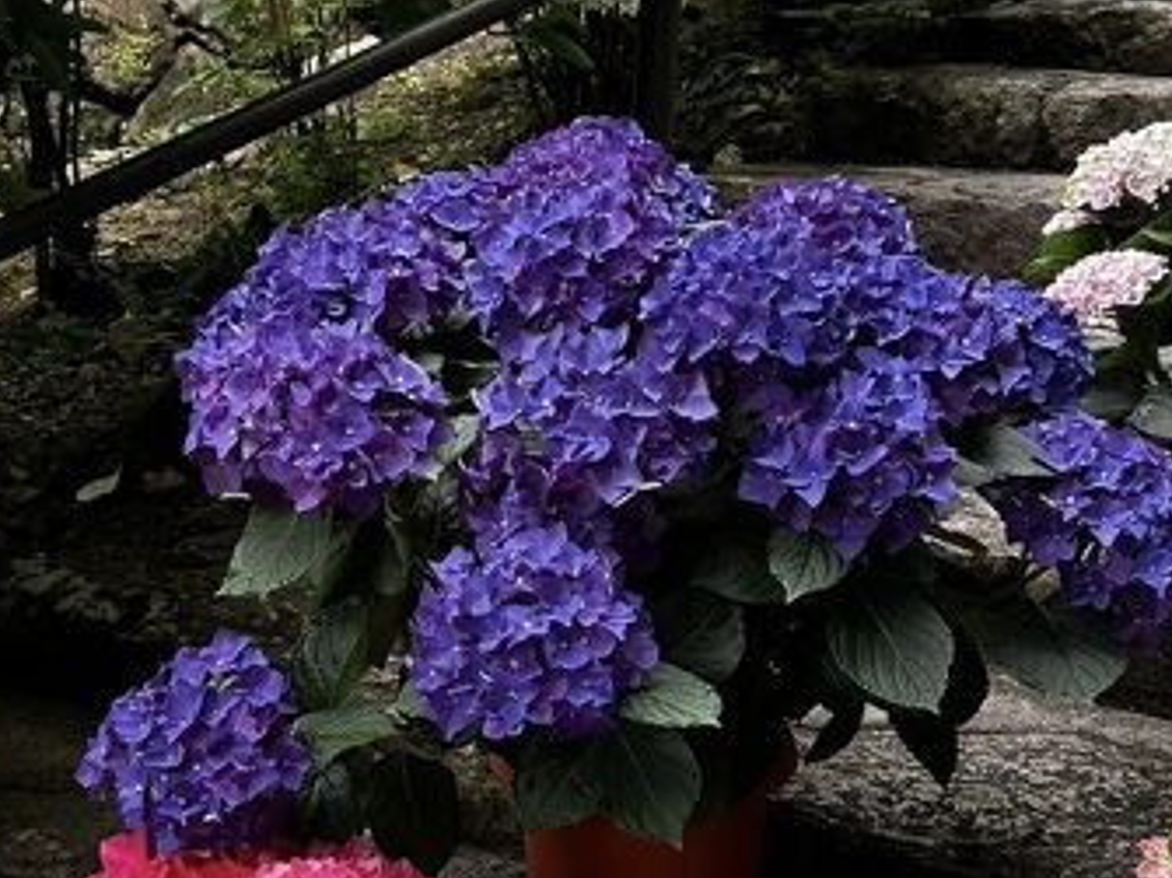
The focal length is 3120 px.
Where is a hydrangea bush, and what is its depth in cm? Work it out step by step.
Pixel: (627, 498)
Opposite edges: (113, 708), (1152, 445)
Apparent span = sqrt((1152 - 113)^2 + (708 - 445)^2) = 1072 px
Actual span ≈ 71.0 cm
Distance from the camera = focal length * actual span / apparent span = 3120 * 71.0 / 1072 = 206.6 cm
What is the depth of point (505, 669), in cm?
195.1
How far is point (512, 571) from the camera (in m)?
1.959
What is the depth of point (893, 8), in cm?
391.6
